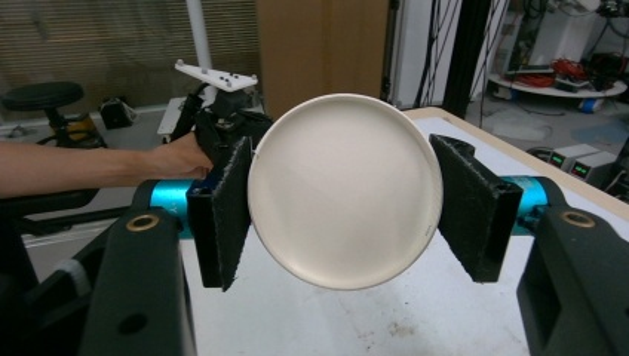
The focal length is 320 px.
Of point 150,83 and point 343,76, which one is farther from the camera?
point 150,83

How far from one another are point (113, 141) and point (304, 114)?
247.7 cm

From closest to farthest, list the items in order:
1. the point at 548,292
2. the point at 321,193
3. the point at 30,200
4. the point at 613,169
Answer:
the point at 548,292 < the point at 321,193 < the point at 30,200 < the point at 613,169

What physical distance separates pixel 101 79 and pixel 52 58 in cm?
29.7

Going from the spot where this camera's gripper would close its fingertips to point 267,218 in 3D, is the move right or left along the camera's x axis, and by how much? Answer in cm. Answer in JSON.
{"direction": "left", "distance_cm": 2.3}

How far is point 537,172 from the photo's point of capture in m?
0.501

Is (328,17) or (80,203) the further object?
(328,17)

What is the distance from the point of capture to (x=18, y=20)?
2061 millimetres

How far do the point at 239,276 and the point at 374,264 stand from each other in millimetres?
263

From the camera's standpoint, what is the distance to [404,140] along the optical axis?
0.311 ft

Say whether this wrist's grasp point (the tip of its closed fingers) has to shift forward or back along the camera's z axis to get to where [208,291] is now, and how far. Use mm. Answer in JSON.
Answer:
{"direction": "forward", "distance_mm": 202}

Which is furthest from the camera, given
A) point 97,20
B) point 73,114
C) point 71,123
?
point 73,114

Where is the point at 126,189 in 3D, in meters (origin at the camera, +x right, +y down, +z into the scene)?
(-0.966, 0.060, 1.654)

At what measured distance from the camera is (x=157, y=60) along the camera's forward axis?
2.479 meters

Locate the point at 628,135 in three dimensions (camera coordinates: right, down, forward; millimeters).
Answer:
(1978, -263, 2022)

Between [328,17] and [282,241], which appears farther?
[328,17]

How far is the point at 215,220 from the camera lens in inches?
2.92

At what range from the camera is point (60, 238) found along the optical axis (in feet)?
4.462

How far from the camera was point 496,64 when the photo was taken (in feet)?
8.805

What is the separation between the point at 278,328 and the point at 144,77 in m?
2.739

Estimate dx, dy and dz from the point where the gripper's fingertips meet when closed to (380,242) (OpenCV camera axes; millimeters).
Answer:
(11, 13, -17)

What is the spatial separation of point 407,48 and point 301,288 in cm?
189.8

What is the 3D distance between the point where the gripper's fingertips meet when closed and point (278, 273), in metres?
0.241

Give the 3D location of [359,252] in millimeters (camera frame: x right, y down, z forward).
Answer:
(13, 22, 95)

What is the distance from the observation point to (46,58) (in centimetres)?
220.2

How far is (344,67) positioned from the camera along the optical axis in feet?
6.014

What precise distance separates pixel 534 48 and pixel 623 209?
2.915m
